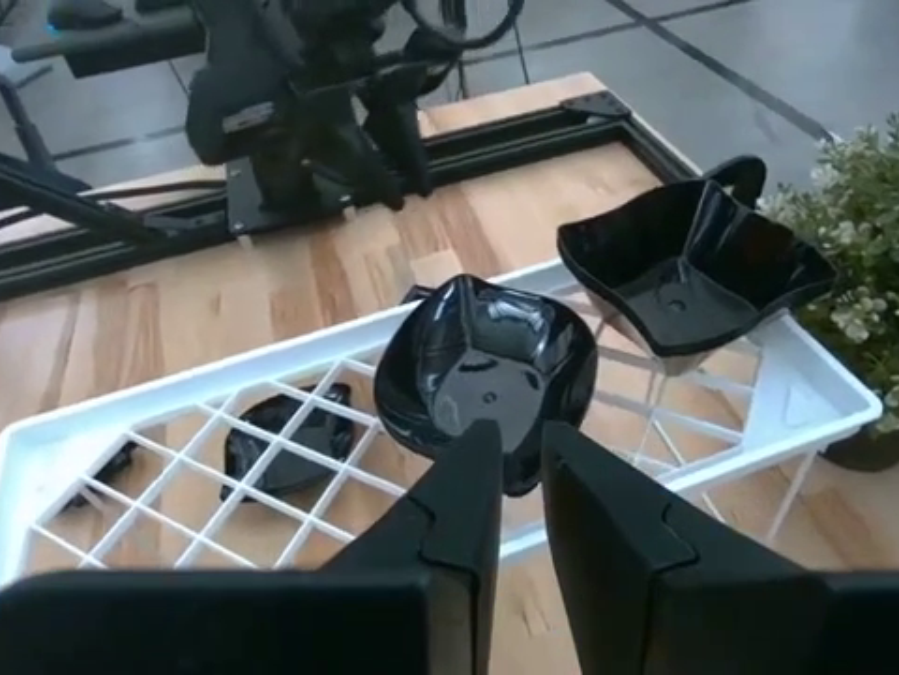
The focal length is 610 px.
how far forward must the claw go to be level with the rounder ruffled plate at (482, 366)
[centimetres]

That'd be 12.5cm.

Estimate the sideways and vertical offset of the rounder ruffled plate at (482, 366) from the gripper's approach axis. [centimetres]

The gripper should go 0.6cm left and 3.8cm down.

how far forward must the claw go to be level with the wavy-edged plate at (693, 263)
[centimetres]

That'd be 18.1cm.

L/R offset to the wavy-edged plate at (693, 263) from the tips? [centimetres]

For the wavy-edged plate at (693, 263): 9.4cm right.

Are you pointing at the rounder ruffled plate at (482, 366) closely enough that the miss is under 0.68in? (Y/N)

N

